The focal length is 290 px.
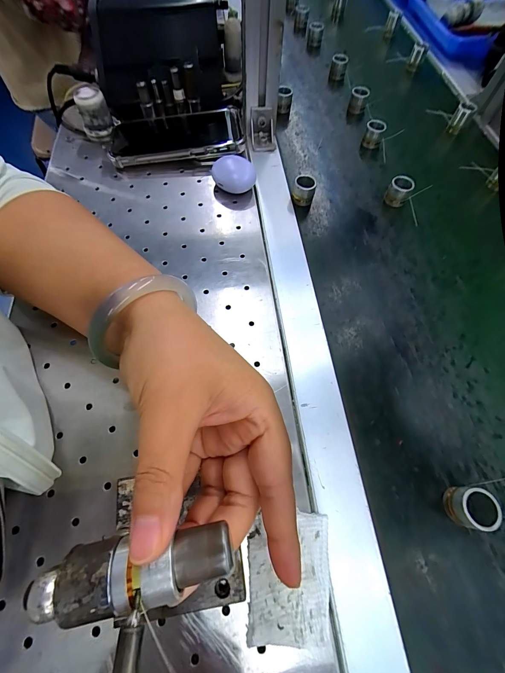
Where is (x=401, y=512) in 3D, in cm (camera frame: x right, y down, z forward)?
(10.6, 12.5, 20.4)

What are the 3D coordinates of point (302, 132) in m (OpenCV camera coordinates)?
(0.066, -0.270, 0.381)

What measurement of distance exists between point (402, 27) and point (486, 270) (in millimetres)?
494

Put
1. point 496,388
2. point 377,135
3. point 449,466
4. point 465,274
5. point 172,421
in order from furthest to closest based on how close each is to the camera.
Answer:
point 377,135, point 465,274, point 496,388, point 449,466, point 172,421

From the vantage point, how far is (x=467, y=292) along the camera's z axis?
0.942 ft

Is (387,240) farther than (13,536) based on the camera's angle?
Yes

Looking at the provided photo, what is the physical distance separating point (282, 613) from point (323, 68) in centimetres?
65.3

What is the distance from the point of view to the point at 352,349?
0.260m

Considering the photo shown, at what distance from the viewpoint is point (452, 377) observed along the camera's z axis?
25.1cm

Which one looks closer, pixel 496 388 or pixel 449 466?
pixel 449 466

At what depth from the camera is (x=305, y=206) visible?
1.086 feet

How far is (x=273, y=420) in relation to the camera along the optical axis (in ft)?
0.468

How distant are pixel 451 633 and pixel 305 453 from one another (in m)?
0.131

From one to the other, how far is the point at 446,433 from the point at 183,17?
19.03 inches

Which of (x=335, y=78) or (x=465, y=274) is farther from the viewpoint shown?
(x=335, y=78)

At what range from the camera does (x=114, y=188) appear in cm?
33.0

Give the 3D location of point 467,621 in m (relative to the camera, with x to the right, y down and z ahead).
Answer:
(0.134, 0.178, 0.180)

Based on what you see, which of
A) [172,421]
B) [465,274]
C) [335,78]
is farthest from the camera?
[335,78]

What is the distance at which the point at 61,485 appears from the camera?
207 millimetres

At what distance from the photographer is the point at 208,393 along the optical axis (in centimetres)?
13.8

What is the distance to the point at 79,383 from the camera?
0.780 ft

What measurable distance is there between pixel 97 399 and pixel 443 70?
0.672 m

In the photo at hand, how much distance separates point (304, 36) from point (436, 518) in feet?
2.258
